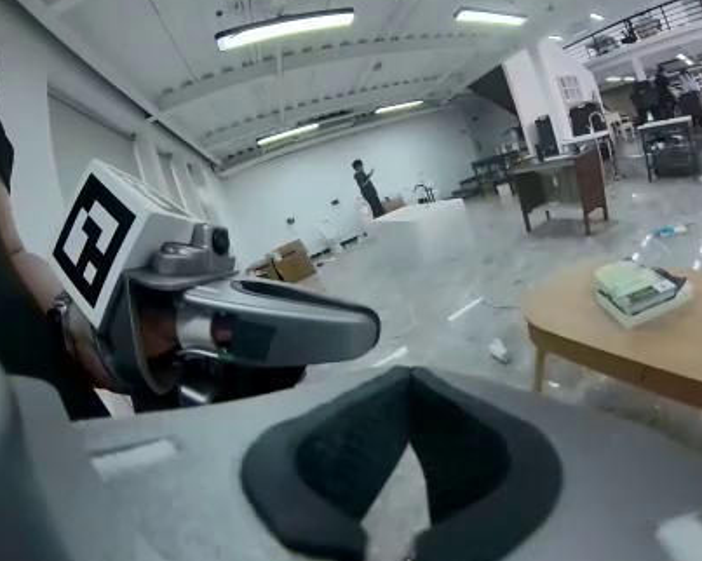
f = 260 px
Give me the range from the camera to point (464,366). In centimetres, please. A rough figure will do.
Approximately 134 centimetres.
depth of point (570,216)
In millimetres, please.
Maybe 2265 millimetres.
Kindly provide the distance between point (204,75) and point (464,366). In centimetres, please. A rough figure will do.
My estimate is 369 centimetres.
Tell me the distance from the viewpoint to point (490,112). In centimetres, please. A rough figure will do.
Looks like 425 centimetres.
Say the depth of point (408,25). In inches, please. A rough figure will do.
Roughly 92 inches.
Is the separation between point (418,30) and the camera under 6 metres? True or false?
True
